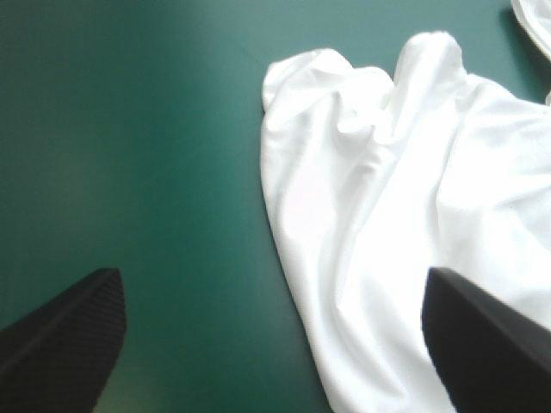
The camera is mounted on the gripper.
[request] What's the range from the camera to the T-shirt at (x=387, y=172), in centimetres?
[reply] roughly 34.0cm
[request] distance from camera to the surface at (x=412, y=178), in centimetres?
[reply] roughly 34.1cm
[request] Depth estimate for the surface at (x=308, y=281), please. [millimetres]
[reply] roughly 300mm
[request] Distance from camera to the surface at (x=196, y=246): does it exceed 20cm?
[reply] yep
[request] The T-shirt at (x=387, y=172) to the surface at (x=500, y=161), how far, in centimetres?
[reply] roughly 9.1cm
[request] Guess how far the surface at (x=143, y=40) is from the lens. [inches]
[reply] roughly 16.2in
